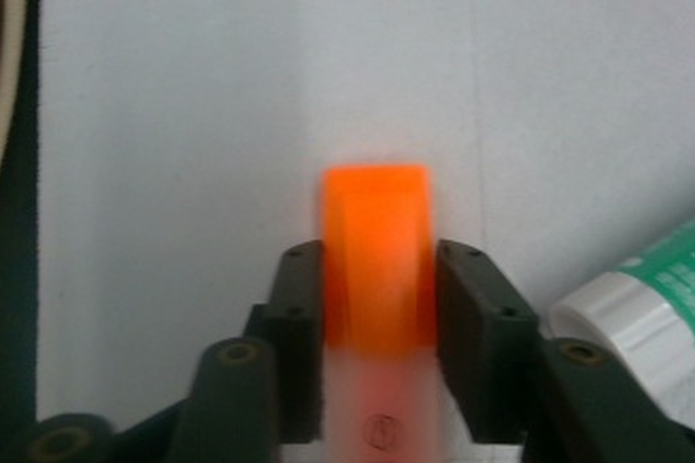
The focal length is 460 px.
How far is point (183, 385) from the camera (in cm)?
11.2
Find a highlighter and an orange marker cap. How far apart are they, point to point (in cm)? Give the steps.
Highlighter: at (381, 379), depth ≈ 9.1 cm
Orange marker cap: at (379, 243), depth ≈ 8.7 cm
Gap in the image plane ≈ 2.7 cm
Depth gap = 9.1 - 8.7 = 0.4 cm
Total distance = √(gap in the image plane² + depth gap²) = √(2.7² + 0.4²) = 2.7 cm
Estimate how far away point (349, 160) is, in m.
0.11
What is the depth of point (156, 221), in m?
0.11
